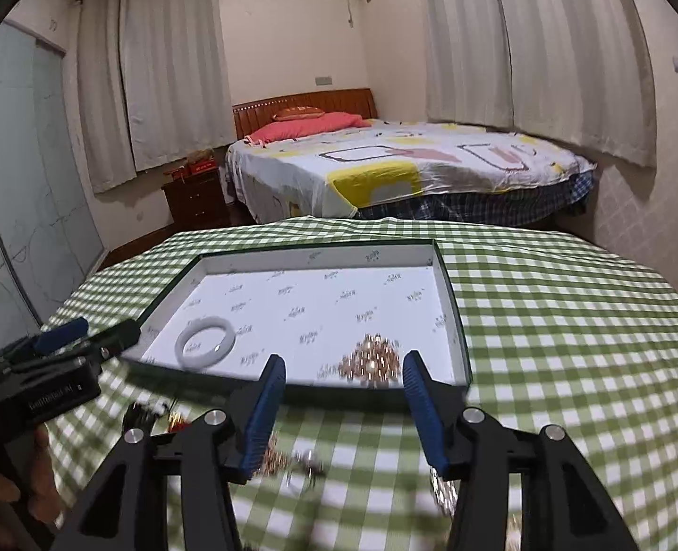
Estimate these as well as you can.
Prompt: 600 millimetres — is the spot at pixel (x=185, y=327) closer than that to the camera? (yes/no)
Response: yes

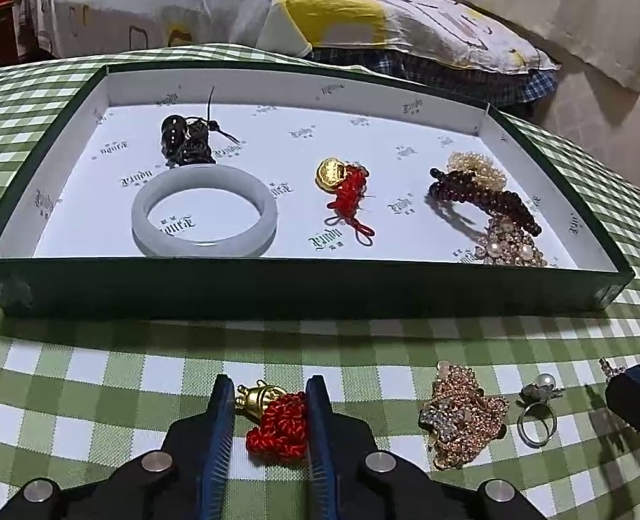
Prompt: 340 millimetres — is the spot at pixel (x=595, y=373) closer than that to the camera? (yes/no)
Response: yes

